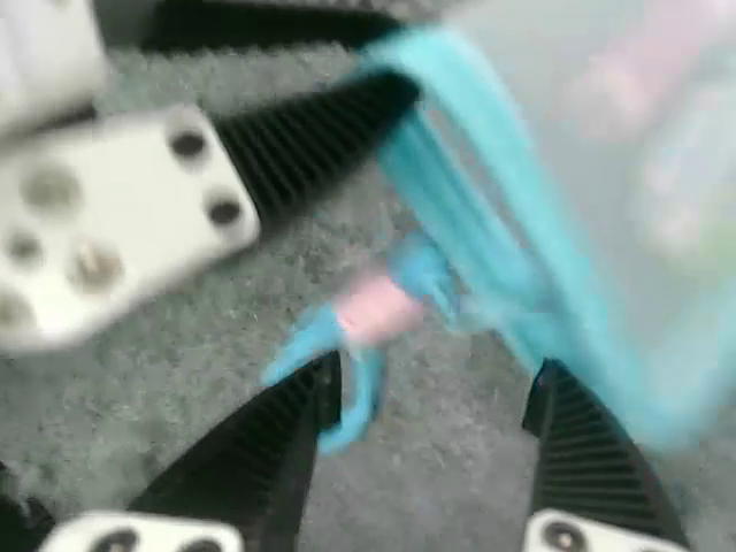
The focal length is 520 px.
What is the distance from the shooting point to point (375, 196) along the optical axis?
0.206 m

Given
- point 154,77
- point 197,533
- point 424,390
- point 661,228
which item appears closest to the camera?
point 197,533

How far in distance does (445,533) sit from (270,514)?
0.560 feet

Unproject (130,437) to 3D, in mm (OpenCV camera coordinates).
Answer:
(-101, 65, 212)

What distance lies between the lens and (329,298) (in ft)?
0.690

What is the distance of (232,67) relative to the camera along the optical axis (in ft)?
0.639

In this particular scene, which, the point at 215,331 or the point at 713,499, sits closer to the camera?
the point at 215,331

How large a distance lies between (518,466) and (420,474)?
0.141ft

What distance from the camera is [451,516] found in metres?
0.228

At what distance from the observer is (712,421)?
232 millimetres

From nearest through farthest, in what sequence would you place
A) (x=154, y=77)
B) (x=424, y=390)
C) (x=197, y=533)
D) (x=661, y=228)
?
(x=197, y=533)
(x=154, y=77)
(x=424, y=390)
(x=661, y=228)

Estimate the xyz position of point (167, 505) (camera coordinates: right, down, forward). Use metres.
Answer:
(-0.032, 0.034, 0.078)

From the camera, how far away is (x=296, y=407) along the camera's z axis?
10.6 centimetres

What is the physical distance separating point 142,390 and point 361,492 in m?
0.101

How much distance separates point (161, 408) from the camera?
211 mm

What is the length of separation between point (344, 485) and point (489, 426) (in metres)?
0.067

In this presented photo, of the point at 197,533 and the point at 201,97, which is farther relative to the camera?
the point at 201,97

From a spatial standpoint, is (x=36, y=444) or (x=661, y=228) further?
(x=661, y=228)

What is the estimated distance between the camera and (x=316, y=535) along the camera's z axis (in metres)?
0.225

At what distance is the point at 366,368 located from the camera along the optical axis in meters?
0.216

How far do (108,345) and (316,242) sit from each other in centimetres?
9.2

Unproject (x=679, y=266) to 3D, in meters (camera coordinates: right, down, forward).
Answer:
(0.156, -0.005, 0.272)

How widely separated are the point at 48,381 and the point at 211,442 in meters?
0.151
